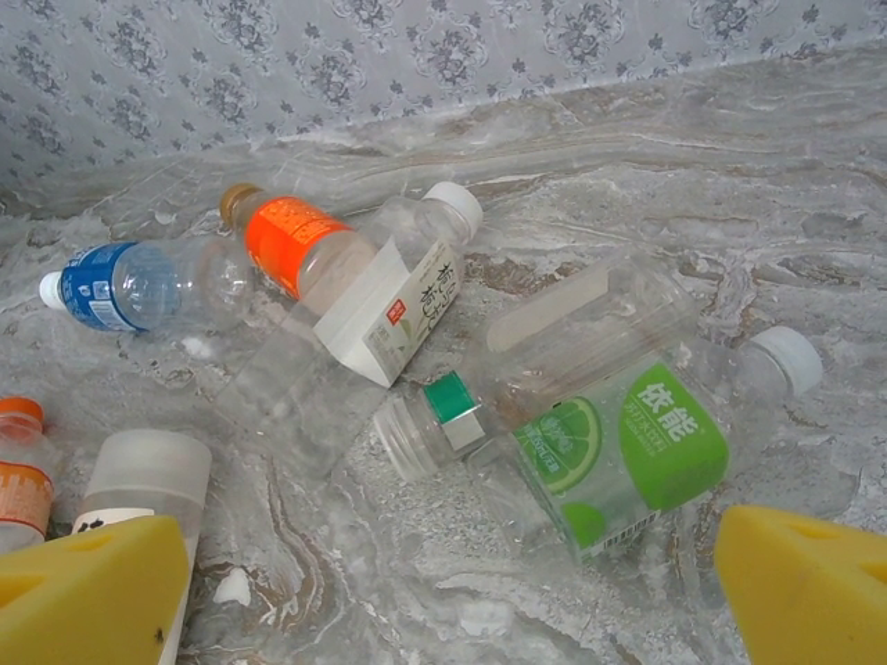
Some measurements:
Prompt: If the orange-and-white bottle at [25, 453] got shoved away from the blue-labelled bottle at [186, 283], would it move to the right from the camera's view?
a. yes
b. no
Response: b. no

Prompt: In a top-to-bottom list of what's in the photo, would the blue-labelled bottle at [186, 283] be placed ahead of the green label at [675, 453]?
a. no
b. yes
Response: b. yes

Prompt: To set a sponge in the same half of the image as the orange-and-white bottle at [25, 453], should the robot put it in the right or left half?
a. left
b. right
Response: a. left

Prompt: Would the blue-labelled bottle at [186, 283] be in the half of this photo touching the neighbouring image if the neighbour went on the right?
a. no
b. yes
Response: a. no

Prompt: If the green label at [675, 453] were put where the blue-labelled bottle at [186, 283] is and the blue-labelled bottle at [186, 283] where the green label at [675, 453] is, would the blue-labelled bottle at [186, 283] be moving toward the camera?
a. yes
b. no
Response: a. yes

Prompt: If this photo were turned upside down, which would then appear lower in it: the blue-labelled bottle at [186, 283] or the green label at [675, 453]?
a. the green label
b. the blue-labelled bottle
Response: b. the blue-labelled bottle

